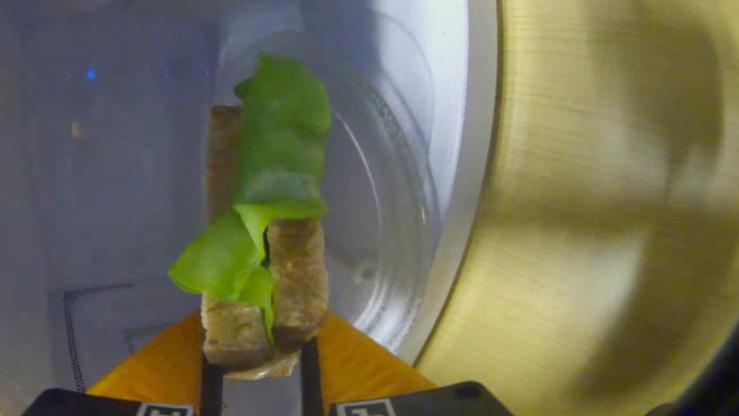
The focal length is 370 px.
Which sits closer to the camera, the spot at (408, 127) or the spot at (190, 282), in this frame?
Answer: The spot at (190, 282), it seems.
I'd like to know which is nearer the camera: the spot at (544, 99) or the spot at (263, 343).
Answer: The spot at (263, 343) is closest.
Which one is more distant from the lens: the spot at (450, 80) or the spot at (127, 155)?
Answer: The spot at (127, 155) is further.
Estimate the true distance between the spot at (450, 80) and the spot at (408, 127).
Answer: Roughly 0.029 m in a straight line.
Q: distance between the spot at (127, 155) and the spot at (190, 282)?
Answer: I'd say 0.203 m.
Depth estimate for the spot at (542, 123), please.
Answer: The spot at (542, 123) sits about 0.151 m away.
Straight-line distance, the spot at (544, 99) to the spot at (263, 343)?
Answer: About 0.159 m apart.
